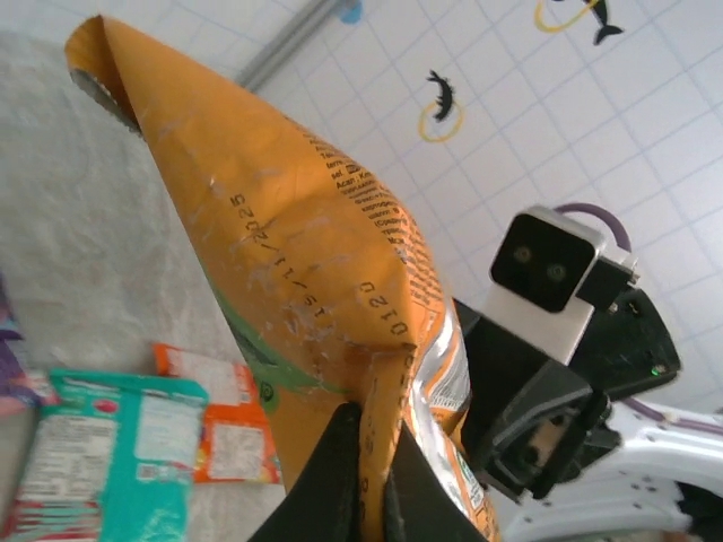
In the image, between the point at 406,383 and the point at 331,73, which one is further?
the point at 331,73

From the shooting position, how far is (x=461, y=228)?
30.57 inches

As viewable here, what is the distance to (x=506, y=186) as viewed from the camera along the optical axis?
2.410 ft

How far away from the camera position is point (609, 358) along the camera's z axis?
0.885 feet

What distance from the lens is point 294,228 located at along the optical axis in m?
0.086

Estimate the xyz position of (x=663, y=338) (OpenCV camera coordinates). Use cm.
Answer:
(17.9, 3.8, 25.9)

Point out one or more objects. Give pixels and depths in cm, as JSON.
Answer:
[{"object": "teal packet", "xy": [102, 452], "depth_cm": 33.6}]

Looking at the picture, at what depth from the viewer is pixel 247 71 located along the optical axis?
852mm

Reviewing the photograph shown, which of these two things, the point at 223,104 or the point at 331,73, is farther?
the point at 331,73

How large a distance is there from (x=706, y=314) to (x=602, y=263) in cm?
61.9

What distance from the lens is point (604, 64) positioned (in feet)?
2.132

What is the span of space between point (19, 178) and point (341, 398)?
0.483 meters

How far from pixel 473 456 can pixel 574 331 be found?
0.099m

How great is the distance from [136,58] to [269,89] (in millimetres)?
859

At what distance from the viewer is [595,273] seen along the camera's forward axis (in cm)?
20.6

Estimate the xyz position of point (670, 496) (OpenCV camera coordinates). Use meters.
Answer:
(0.308, 0.221, 0.435)

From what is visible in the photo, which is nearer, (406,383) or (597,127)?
(406,383)

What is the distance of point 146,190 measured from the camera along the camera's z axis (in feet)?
1.796
